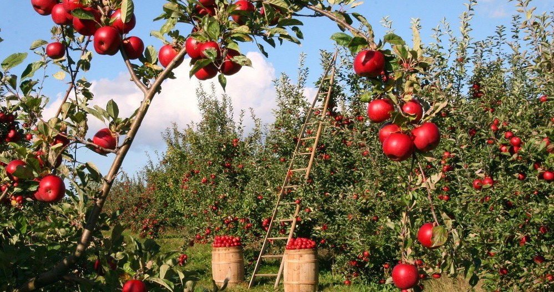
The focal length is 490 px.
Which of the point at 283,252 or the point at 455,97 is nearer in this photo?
the point at 455,97

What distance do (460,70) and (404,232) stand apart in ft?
14.9

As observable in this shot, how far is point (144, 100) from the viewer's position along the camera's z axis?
1.36m

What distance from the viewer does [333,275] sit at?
7996 mm

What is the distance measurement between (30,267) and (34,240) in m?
0.48

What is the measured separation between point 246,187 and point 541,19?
550 centimetres

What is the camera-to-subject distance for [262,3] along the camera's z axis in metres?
1.49

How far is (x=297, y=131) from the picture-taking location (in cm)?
868

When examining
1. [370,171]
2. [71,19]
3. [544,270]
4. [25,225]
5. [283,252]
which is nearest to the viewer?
[71,19]

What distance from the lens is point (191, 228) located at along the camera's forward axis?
34.6 ft

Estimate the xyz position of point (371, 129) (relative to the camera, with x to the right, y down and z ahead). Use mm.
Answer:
(1347, -234, 7078)

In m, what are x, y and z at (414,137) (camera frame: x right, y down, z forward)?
(0.38, -0.02, 1.36)

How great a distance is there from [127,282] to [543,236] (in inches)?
166

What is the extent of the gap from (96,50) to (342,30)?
71cm

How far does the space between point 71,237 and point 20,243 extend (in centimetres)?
30

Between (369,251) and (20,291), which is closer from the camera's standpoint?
(20,291)

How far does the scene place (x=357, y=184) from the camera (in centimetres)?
728

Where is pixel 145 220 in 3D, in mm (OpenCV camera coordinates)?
(-3967, 2247, 14875)

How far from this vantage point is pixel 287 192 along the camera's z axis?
805 cm

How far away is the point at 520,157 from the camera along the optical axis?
14.3 feet

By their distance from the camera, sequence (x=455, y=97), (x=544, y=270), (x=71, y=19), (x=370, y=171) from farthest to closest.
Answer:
(x=370, y=171), (x=455, y=97), (x=544, y=270), (x=71, y=19)

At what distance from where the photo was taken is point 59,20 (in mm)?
1488

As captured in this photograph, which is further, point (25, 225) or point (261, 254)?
point (261, 254)
